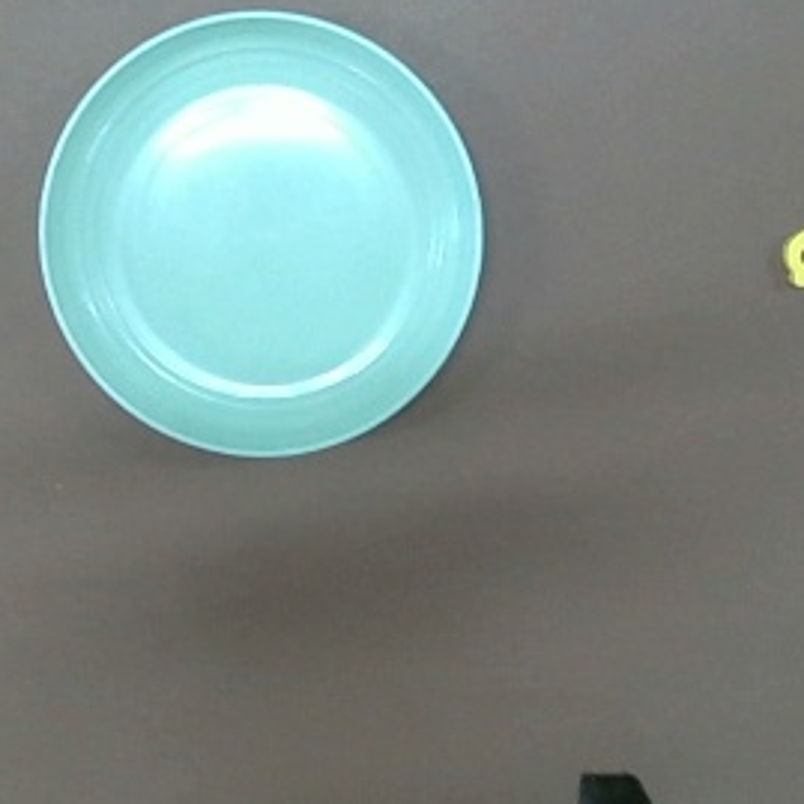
Could a parallel gripper set to 0.3 metres close around the green plate at (x=261, y=216)? Answer: Yes
How far back from the lens is the green plate at (x=261, y=216)? Answer: Roughly 0.534 metres
